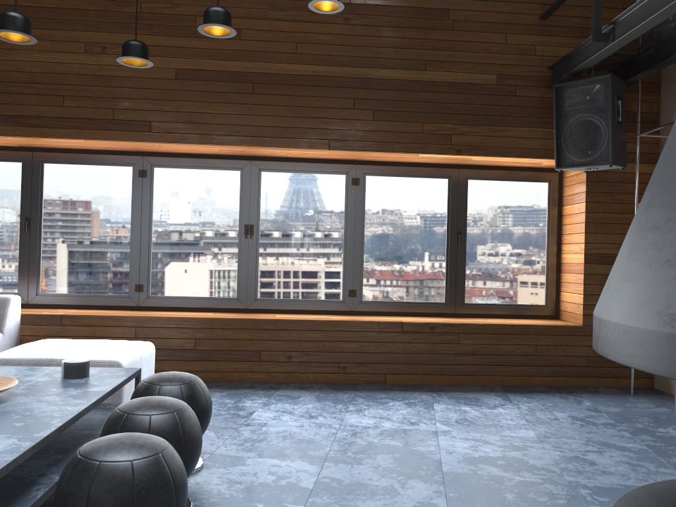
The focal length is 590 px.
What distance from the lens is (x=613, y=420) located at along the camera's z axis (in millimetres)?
3999

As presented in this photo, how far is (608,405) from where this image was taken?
4409 mm

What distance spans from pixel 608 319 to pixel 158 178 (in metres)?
4.63

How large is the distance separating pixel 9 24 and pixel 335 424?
114 inches

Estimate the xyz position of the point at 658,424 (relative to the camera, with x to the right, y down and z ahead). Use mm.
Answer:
(2151, 1153, 3929)

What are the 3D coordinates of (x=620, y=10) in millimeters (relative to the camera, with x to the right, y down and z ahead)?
(2451, -2102, 5084)

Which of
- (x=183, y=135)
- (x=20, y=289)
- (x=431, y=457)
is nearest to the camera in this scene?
(x=431, y=457)

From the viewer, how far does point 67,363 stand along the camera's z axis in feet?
9.30

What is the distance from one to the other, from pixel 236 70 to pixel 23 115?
5.77ft

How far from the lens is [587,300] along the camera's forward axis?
5059 mm

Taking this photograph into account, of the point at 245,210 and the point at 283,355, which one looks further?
the point at 245,210

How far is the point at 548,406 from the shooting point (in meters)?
4.34

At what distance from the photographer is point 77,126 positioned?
477 centimetres

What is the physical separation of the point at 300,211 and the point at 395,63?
1.54m

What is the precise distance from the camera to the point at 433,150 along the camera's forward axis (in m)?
4.97

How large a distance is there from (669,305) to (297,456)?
2.37 metres

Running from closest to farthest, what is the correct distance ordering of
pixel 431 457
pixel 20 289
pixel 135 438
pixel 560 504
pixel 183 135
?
pixel 135 438 < pixel 560 504 < pixel 431 457 < pixel 183 135 < pixel 20 289

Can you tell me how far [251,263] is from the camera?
17.4 ft

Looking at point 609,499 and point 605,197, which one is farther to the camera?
point 605,197

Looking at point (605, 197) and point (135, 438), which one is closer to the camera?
point (135, 438)

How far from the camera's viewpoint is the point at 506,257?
5.50 metres

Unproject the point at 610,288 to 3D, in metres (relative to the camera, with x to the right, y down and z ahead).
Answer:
(0.63, 0.08, 1.35)

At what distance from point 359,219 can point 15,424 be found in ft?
12.1
